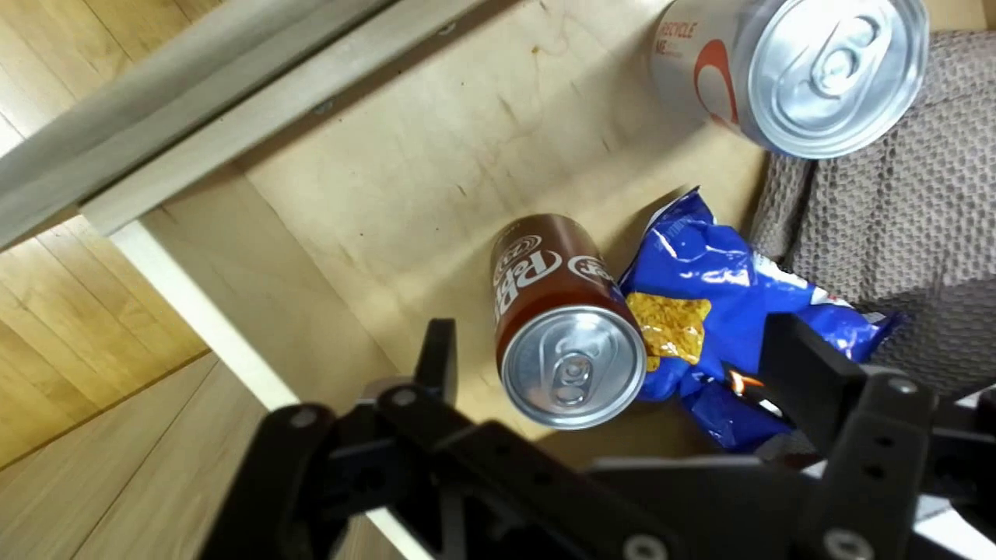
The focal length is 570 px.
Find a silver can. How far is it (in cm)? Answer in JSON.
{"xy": [794, 74], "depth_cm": 17.5}
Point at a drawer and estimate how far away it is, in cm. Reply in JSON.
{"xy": [405, 179], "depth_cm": 28.6}
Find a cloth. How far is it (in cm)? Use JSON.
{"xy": [895, 179], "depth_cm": 24.8}
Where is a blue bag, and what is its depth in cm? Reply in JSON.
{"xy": [727, 311], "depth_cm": 27.4}
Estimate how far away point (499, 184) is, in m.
0.289
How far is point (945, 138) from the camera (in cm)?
24.0
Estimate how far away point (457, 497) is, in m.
0.096
